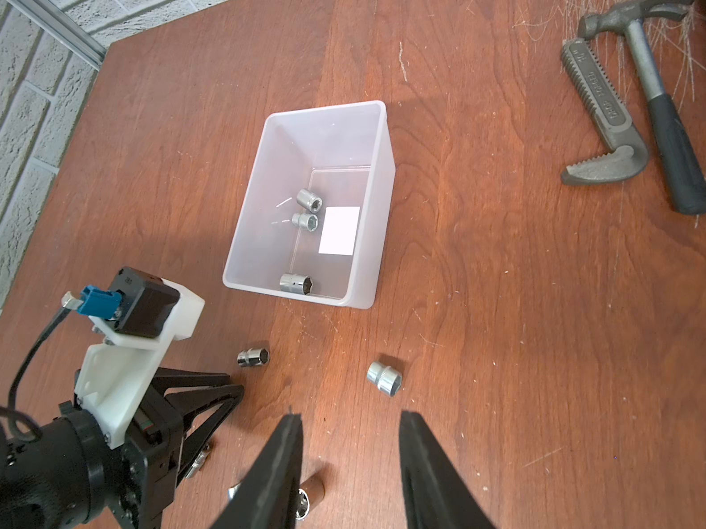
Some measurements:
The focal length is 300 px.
sideways offset the hammer vs gripper
Answer in cm. Answer: Right 21.0 centimetres
I need to point straight at the storage box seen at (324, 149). How much left/right, how much up/down (cm)? Answer: Left 3.0 centimetres, up 5.0 centimetres
How far does the hand have to reach forward to get level with the hammer (cm)? Answer: 12.2 centimetres
